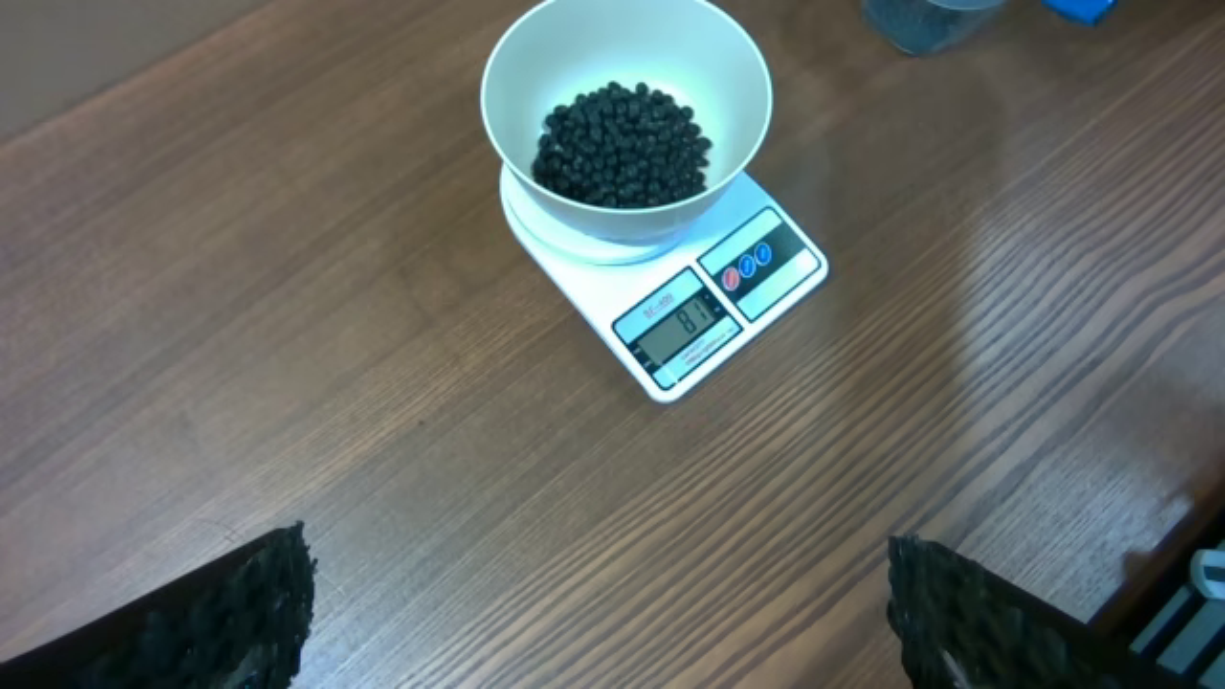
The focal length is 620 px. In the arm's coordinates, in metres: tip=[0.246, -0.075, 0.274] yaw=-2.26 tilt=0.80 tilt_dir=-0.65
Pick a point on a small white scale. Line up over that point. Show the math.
Small white scale: pixel (682, 297)
Going straight down, the gripper lands at: (627, 566)
Gap right in the image ≈ 0.035 m
Gap up in the image ≈ 0.162 m
Image right, in the arm's axes = (cos(yaw), sin(yaw)) = (cos(-2.26), sin(-2.26)) = (-0.636, -0.772)
Image up, in the arm's axes = (-sin(yaw), cos(yaw)) = (0.772, -0.636)
Move = gap right · image right + gap up · image up = 0.035 · (-0.636, -0.772) + 0.162 · (0.772, -0.636) = (0.103, -0.130) m
Target = tip + move = (0.246, -0.075) + (0.103, -0.130) = (0.349, -0.205) m
Length of the move = √(0.103² + (-0.130)²) = 0.166 m
Lined up before moving (within 0.02 m)? 0.166 ≥ 0.02, so no
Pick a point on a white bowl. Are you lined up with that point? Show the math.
White bowl: pixel (580, 44)
Going straight down, the gripper lands at: (627, 566)
Gap right in the image ≈ -0.029 m
Gap up in the image ≈ 0.317 m
Image right, in the arm's axes = (cos(yaw), sin(yaw)) = (cos(-2.26), sin(-2.26)) = (-0.636, -0.772)
Image up, in the arm's axes = (-sin(yaw), cos(yaw)) = (0.772, -0.636)
Move = gap right · image right + gap up · image up = -0.029 · (-0.636, -0.772) + 0.317 · (0.772, -0.636) = (0.263, -0.179) m
Target = tip + move = (0.246, -0.075) + (0.263, -0.179) = (0.509, -0.254) m
Length of the move = √(0.263² + (-0.179)²) = 0.318 m
Lined up (within 0.02 m)? 0.318 ≥ 0.02, so no
